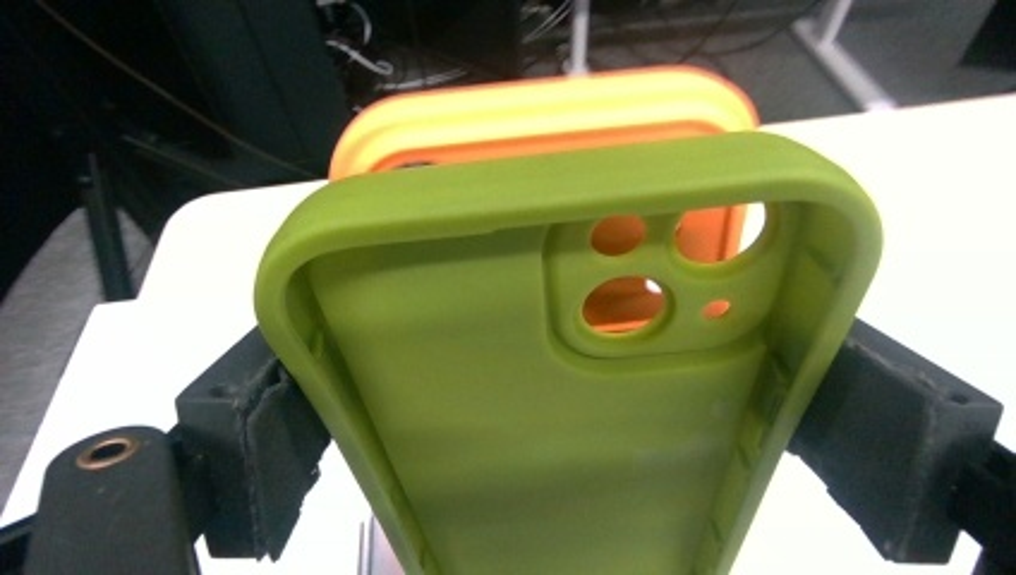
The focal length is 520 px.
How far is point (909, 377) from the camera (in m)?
0.065
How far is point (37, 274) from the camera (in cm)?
120.9
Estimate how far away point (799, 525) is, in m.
0.180
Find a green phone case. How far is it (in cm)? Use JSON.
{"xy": [564, 396], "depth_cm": 8.2}
